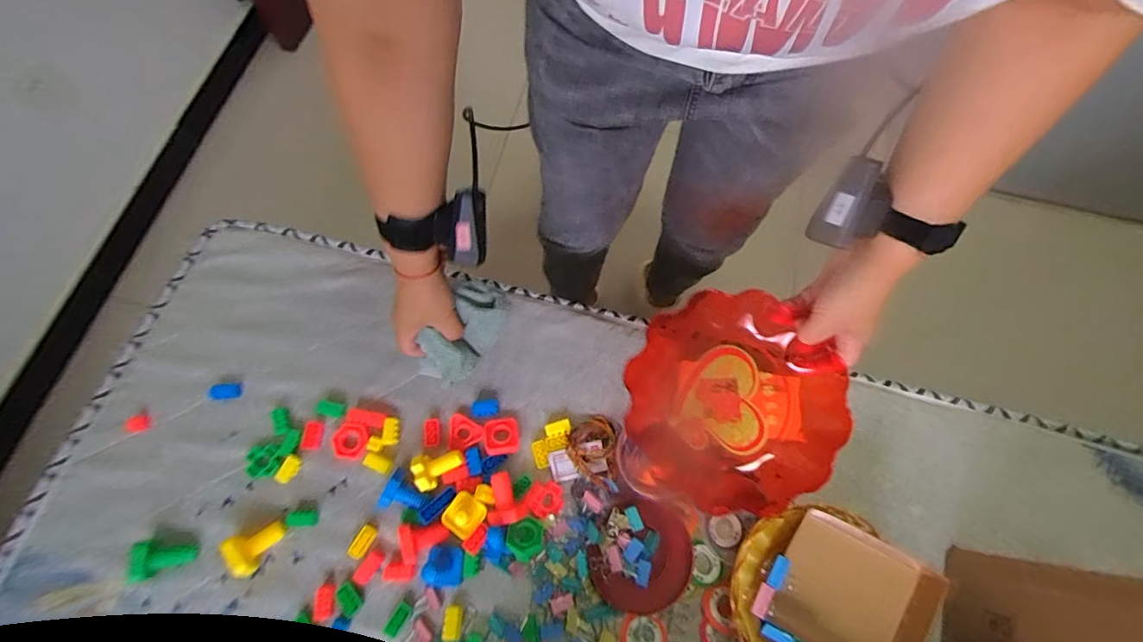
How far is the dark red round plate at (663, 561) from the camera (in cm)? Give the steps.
Edge pixels: (637, 494), (637, 614)
True size ~ 13.6 cm
Apparent size = 614 - 494 = 120 px
Focal length ~ 480 px
Distance from the camera = focal length * true size / apparent size = 480 * 13.6 / 120 = 54.4 cm
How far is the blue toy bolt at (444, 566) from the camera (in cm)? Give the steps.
Edge pixels: (442, 544), (442, 588)
True size ~ 5.0 cm
Apparent size = 588 - 544 = 44 px
Distance from the camera = focal length * true size / apparent size = 480 * 5.0 / 44 = 54.5 cm
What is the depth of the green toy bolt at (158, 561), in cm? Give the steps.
Edge pixels: (126, 573), (198, 544)
True size ~ 8.8 cm
Apparent size = sqrt((198 - 126)**2 + (573 - 544)**2) = 78 px
Distance from the camera = focal length * true size / apparent size = 480 * 8.8 / 78 = 54.2 cm
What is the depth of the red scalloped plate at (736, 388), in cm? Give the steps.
Edge pixels: (623, 418), (852, 418)
True size ~ 23.3 cm
Apparent size = 852 - 623 = 229 px
Distance from the camera = focal length * true size / apparent size = 480 * 23.3 / 229 = 48.8 cm
